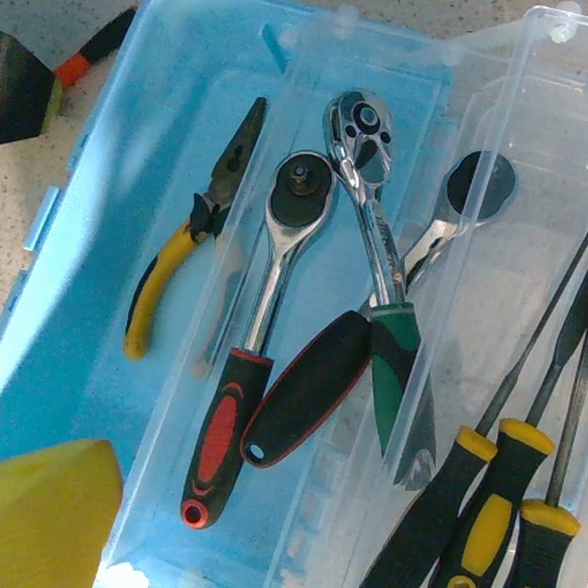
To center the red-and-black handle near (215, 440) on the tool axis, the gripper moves 6 cm to the left and 7 cm down.
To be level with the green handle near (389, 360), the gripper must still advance 8 cm.
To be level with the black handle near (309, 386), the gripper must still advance 9 cm.
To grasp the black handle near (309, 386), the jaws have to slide left.
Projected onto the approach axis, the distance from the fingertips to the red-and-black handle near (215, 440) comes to 8 cm.
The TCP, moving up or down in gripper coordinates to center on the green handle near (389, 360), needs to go 4 cm down.
